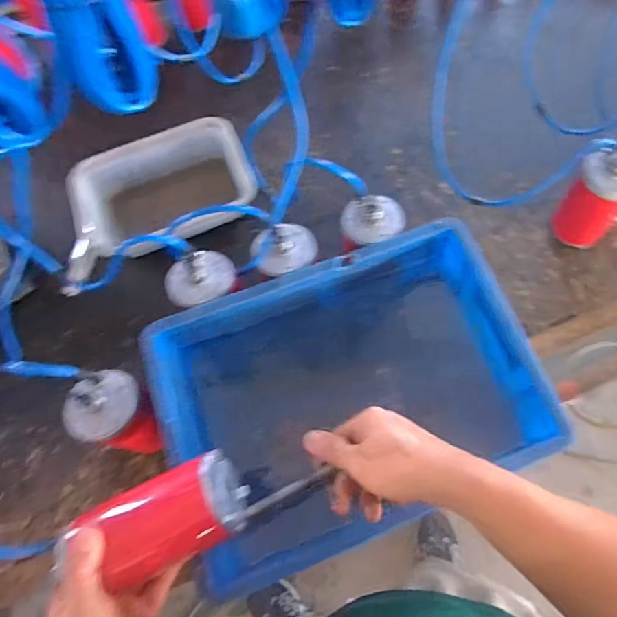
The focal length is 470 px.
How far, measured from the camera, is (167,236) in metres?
0.581

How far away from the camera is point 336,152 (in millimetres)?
812

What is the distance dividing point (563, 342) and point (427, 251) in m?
0.243

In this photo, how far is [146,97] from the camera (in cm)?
43.4

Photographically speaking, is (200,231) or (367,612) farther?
(200,231)

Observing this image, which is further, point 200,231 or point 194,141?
point 194,141

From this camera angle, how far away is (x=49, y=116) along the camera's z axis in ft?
1.427

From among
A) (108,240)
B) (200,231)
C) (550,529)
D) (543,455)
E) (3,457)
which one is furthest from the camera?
(108,240)

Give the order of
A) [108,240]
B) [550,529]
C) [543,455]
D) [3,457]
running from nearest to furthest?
[550,529]
[543,455]
[3,457]
[108,240]

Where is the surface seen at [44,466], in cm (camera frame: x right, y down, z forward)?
(-33.3, 20.1, 67.3)

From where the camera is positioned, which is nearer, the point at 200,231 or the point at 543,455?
the point at 543,455

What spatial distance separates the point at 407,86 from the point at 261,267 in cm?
47.3

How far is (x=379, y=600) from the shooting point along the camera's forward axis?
20.59 inches

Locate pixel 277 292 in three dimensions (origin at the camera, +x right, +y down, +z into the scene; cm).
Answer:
(-3.3, -2.1, 57.7)

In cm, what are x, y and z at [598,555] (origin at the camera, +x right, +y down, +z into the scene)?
(20.0, 17.0, 30.5)

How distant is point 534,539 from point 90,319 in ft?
2.102

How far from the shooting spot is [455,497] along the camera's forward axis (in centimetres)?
36.9

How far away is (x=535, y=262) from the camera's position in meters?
0.674

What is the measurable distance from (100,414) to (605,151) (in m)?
0.680

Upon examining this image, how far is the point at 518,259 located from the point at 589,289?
0.117 meters

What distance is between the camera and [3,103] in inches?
16.14

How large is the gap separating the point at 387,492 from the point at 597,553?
15.8cm

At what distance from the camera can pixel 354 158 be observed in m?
0.810
